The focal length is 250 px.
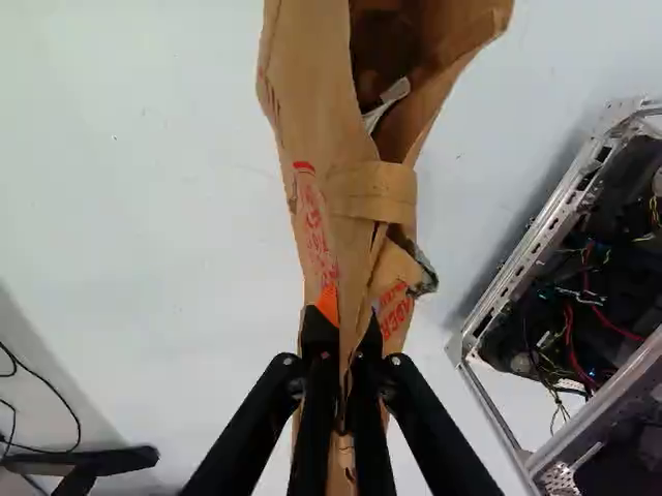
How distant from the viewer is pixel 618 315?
380 millimetres

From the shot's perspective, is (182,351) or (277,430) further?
(182,351)

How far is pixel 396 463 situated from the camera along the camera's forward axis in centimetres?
79.4

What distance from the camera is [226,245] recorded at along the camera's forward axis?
1.688 feet

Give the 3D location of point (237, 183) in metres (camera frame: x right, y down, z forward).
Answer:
(-0.196, -0.142, 0.468)

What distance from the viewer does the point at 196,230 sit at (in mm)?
501

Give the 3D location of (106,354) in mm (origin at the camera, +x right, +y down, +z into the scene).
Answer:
(-597, 247, 616)

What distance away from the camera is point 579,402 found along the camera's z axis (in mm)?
656

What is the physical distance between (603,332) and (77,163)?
0.974 metres

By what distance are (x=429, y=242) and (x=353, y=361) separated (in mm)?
450

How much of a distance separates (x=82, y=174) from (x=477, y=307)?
82.7 cm

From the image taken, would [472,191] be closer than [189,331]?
Yes

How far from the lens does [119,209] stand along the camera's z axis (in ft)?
1.575

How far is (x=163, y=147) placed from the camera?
441mm

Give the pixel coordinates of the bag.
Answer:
[326,134]

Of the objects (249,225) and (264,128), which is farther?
(249,225)

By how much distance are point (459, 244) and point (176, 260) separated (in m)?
0.607

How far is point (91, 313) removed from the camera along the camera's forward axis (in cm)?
56.9
